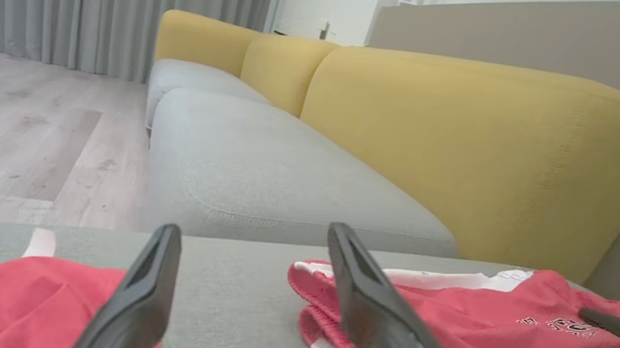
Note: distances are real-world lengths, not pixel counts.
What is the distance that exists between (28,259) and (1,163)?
1.231m

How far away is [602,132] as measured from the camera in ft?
2.326

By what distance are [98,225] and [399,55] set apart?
1024 mm

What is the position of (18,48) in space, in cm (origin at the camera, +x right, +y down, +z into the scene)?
(-239.0, -105.9, 280.2)

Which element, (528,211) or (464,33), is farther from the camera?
(464,33)

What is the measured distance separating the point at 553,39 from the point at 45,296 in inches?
49.80

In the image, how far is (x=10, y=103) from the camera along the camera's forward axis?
5.582 ft

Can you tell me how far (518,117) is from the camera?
77.6 centimetres

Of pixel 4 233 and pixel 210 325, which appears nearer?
pixel 210 325

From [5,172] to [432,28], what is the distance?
5.228 ft

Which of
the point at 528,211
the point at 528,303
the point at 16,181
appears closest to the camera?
the point at 528,303

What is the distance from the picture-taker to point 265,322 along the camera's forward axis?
26.5 cm

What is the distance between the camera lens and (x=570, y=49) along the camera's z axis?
104.3cm

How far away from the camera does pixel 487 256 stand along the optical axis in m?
0.772

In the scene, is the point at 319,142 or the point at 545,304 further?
the point at 319,142

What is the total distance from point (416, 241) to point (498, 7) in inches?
36.74

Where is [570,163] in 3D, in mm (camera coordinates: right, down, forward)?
(445, -16, 709)

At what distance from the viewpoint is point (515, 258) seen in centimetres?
75.7

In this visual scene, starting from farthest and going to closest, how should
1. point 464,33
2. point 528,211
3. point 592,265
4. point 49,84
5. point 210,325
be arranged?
point 49,84, point 464,33, point 592,265, point 528,211, point 210,325

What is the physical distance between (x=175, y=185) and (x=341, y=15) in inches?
72.11

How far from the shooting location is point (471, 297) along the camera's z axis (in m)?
0.362

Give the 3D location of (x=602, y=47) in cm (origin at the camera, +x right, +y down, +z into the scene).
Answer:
(67.7, -29.2, 97.5)

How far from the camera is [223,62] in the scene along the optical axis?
8.653ft
